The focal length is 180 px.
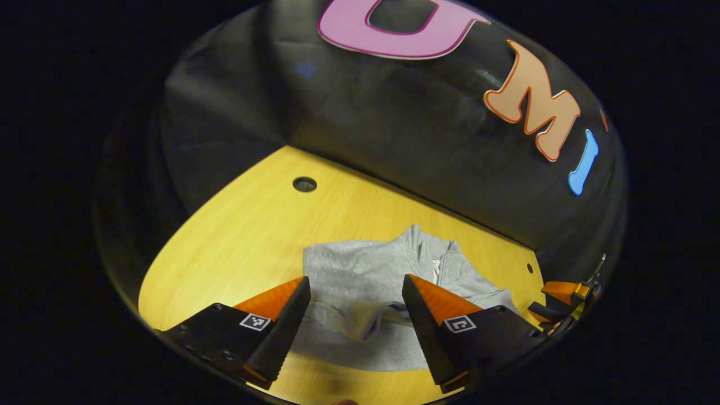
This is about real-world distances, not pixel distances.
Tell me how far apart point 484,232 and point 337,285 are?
1.552 feet

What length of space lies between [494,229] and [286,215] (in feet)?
1.942

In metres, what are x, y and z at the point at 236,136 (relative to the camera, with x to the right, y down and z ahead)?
(-0.312, -0.198, 0.347)

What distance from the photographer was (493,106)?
0.203 meters

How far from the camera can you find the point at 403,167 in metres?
0.393

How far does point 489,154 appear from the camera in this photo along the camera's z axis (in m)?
0.295

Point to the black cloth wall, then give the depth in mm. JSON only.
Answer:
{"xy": [393, 124], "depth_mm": 312}

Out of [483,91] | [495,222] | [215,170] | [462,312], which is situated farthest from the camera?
[495,222]

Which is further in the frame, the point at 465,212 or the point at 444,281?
the point at 465,212

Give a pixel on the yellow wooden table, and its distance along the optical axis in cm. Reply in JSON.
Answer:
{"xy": [248, 236], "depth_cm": 24.8}

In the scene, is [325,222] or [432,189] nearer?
[325,222]

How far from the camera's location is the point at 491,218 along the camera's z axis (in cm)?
41.7

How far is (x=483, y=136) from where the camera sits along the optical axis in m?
0.271

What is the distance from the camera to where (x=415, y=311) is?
9.8cm

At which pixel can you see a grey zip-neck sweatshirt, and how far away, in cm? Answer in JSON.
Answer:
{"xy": [370, 275], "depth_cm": 25.9}

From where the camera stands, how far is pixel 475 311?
72 millimetres

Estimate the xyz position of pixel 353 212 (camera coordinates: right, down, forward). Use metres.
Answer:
(-0.013, 0.016, 0.365)

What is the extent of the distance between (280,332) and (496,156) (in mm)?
449

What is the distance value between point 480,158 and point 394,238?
26.9 centimetres

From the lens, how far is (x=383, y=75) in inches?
8.85
